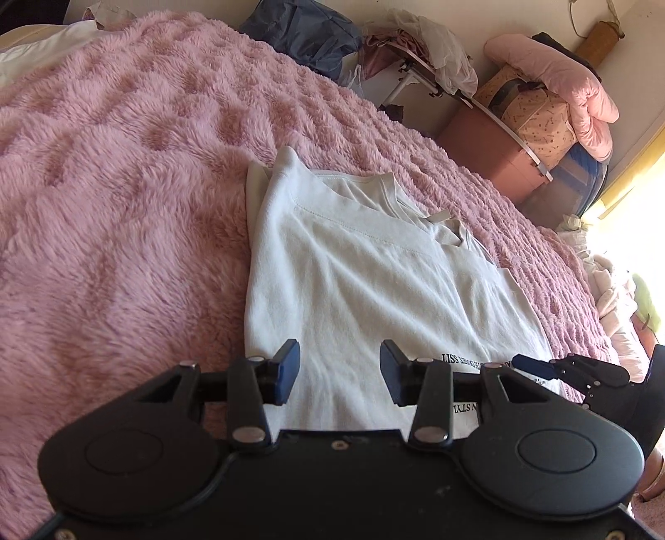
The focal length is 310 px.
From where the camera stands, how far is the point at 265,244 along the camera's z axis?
219mm

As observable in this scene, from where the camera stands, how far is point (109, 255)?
0.145 meters

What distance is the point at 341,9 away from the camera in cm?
110.5

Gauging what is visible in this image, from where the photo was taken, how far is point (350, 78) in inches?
52.09

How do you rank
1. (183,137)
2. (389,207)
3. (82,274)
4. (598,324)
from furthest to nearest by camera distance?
(598,324)
(389,207)
(183,137)
(82,274)

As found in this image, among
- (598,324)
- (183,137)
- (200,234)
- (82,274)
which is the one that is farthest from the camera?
(598,324)

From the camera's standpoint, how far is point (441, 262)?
0.378 metres

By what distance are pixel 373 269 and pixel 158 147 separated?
226mm

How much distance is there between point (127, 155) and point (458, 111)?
181.1 centimetres

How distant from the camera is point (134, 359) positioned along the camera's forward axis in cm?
12.9

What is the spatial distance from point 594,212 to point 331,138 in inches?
64.69

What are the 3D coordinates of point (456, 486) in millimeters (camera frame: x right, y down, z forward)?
(23, 43, 47)

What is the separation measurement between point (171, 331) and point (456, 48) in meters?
1.458

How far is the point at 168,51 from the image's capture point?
0.300m

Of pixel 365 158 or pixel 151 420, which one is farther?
pixel 365 158

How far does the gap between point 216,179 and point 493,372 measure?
0.244m

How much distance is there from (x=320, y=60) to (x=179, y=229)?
4.309 ft

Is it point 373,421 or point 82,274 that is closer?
point 82,274

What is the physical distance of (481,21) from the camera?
1172 millimetres

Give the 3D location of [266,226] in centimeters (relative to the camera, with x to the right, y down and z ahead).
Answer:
(-5.6, -3.3, 22.7)

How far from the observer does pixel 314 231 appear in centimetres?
27.4

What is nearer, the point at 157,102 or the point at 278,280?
the point at 278,280

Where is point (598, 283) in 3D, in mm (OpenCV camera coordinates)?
(1272, 66, 1134)
